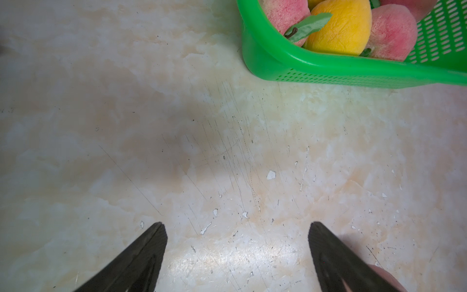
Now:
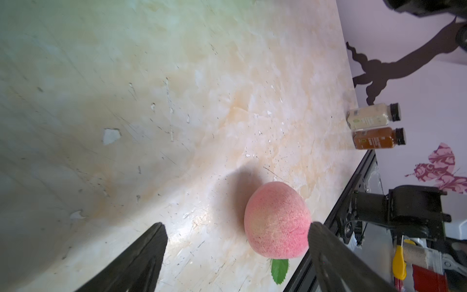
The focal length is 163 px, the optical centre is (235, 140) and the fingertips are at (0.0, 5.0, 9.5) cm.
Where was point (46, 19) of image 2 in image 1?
[264, 107]
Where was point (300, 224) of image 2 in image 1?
out of view
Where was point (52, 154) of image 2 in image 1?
[246, 176]
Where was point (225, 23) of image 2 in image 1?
[359, 111]
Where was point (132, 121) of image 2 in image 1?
[283, 169]
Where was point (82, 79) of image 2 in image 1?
[268, 139]
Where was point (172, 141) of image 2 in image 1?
[300, 191]
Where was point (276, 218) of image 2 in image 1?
out of view
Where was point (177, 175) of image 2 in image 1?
[297, 217]
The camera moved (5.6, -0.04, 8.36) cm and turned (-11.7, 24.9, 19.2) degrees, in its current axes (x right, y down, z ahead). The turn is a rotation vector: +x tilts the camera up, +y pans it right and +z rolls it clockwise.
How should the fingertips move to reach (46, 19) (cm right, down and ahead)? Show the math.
In image 1: (264, 107)
Lens distortion: small
Corrected for the turn = (264, 107) rotated by (11.7, -24.9, -19.2) degrees = (172, 73)
Shift in x = 172 - 46 = 126 px
Pixels from centre = 172 - 235 = -63 px
Depth = (focal length · move right - pixels from centre · move ahead) / shift = (163 · 5.6 - (-63) · 8.36) / 126 = (912.8 - (-526.68)) / 126 = 1439.48 / 126 = 11.4 cm
Right of the camera ≈ -13.2 cm
Down from the camera ≈ -7.9 cm
From the fingertips = (right, down, depth) - fingertips = (-13.2, -7.9, 11.4) - (0.0, 5.0, 9.5) = (-13.2, -12.9, 1.9) cm
Between the fingers? no
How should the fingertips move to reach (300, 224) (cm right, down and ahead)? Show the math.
In image 1: out of view, so can't triangulate
Depth ≈ 15.4 cm
Right of the camera ≈ 6.1 cm
Down from the camera ≈ 7.4 cm
From the fingertips = (right, down, depth) - fingertips = (6.1, 7.4, 15.4) - (0.0, 5.0, 9.5) = (6.1, 2.4, 5.9) cm
Between the fingers? no
